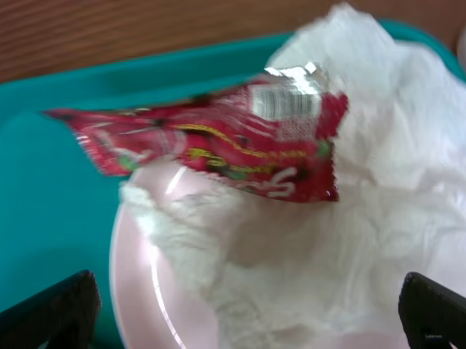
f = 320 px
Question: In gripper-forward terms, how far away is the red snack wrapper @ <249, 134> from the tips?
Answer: Only counting the approach direction, the red snack wrapper @ <249, 134> is forward of the fingertip plane by 0.058 m.

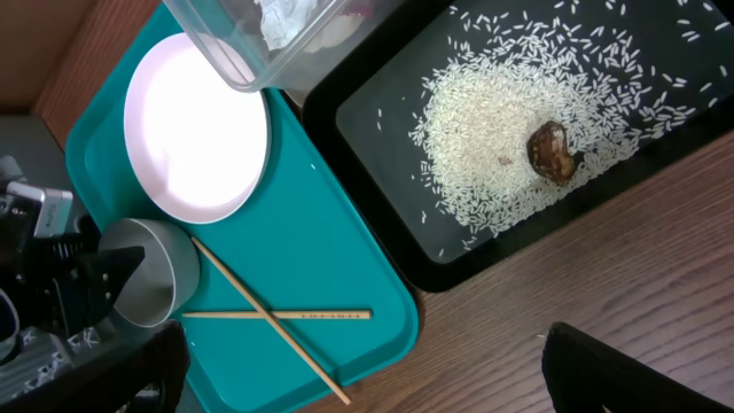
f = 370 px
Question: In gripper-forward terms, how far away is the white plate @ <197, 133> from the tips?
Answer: Only counting the approach direction, the white plate @ <197, 133> is forward of the fingertip plane by 0.310 m.

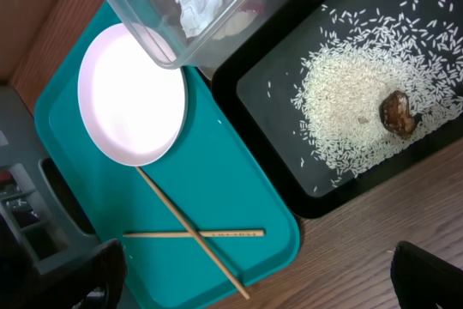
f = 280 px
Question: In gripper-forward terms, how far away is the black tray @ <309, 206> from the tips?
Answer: Only counting the approach direction, the black tray @ <309, 206> is forward of the fingertip plane by 0.186 m.

